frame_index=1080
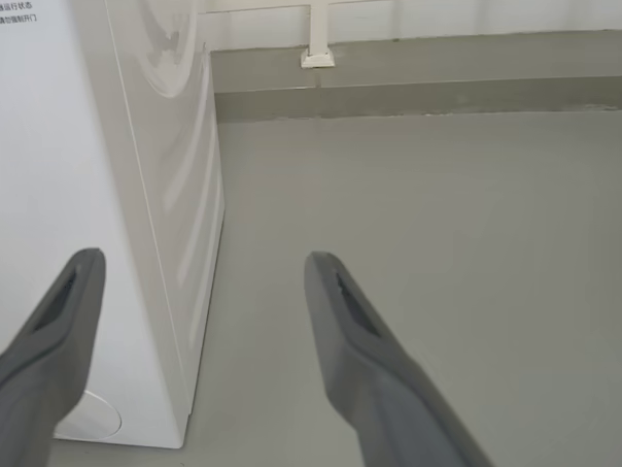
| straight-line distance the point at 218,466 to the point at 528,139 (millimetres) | 739 |
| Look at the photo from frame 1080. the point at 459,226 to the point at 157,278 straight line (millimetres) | 509 |
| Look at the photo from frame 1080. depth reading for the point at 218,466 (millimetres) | 506 |
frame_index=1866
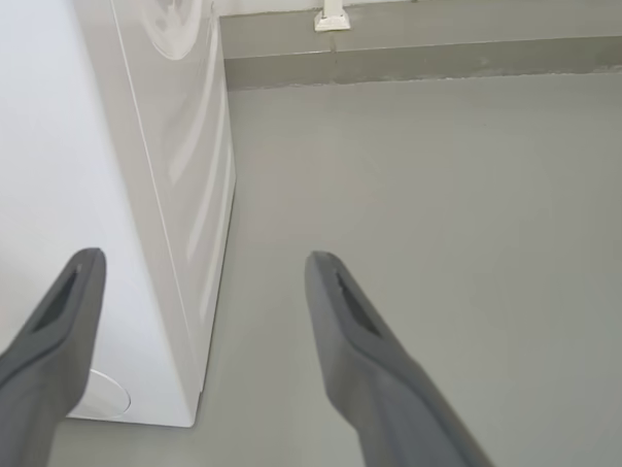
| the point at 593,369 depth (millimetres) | 557 |
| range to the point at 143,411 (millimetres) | 461 |
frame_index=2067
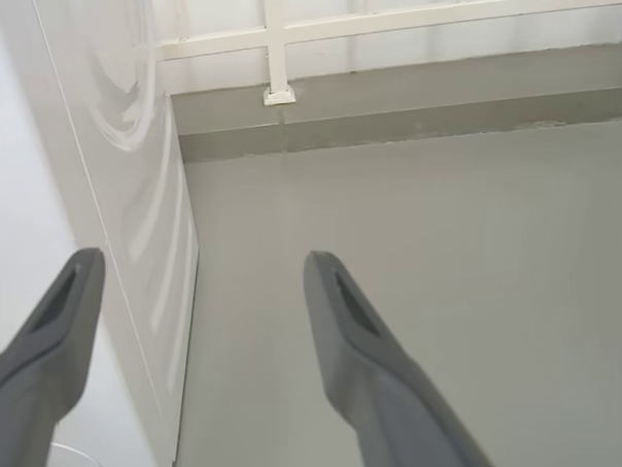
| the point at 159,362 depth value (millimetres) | 493 |
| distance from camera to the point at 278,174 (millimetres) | 978 |
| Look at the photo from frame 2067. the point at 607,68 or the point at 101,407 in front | point at 101,407 |
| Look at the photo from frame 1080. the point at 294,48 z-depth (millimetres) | 1102 |
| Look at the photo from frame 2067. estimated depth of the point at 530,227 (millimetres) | 826 |
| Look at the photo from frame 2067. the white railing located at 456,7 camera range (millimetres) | 1017 |
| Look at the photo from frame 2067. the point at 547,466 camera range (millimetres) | 547 |
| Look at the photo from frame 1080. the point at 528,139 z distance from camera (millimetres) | 945 |
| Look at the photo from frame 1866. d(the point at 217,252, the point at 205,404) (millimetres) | 164 |
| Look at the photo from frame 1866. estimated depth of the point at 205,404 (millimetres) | 517 |
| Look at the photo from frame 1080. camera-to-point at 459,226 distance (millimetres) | 780 |
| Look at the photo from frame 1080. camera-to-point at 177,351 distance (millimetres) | 469 |
